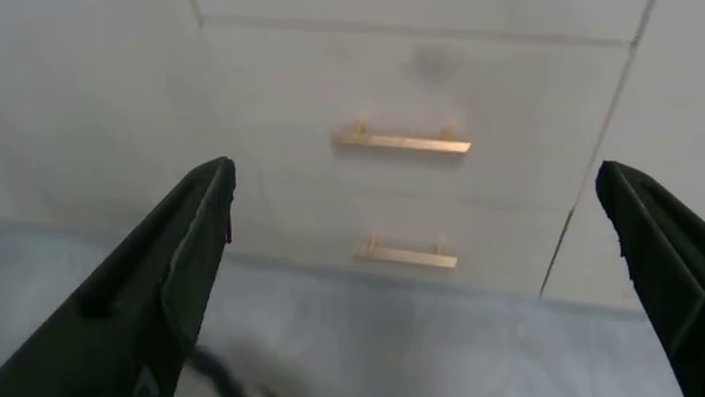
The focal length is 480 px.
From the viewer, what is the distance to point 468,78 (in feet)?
1.52

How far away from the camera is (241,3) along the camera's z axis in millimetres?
455

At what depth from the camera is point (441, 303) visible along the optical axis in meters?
0.79

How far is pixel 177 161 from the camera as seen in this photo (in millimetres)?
700

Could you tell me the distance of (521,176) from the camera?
56.1 cm

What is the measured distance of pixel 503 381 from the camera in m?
0.71

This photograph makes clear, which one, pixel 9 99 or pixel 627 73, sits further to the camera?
pixel 9 99

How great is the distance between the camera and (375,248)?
76.6 cm

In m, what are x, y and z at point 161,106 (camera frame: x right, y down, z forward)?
(-0.233, -0.113, 0.608)

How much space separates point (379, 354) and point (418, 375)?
0.07 metres

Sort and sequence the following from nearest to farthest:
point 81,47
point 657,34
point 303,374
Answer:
point 657,34 < point 81,47 < point 303,374

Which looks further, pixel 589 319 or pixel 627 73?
pixel 589 319

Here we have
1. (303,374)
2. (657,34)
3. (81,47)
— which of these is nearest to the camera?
(657,34)

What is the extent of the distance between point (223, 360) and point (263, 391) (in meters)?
0.09

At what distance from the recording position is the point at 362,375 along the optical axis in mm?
749

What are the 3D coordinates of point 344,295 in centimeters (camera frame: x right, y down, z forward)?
(-1.3, 16.2, 82.3)

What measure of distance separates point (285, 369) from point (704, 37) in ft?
2.25

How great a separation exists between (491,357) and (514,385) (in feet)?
0.16

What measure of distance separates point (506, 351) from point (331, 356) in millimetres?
271

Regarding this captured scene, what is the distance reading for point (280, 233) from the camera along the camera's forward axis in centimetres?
81.4

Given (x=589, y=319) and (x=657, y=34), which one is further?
(x=589, y=319)

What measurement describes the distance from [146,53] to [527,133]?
41.8cm

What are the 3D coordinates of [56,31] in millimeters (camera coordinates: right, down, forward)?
(-319, -181, 542)
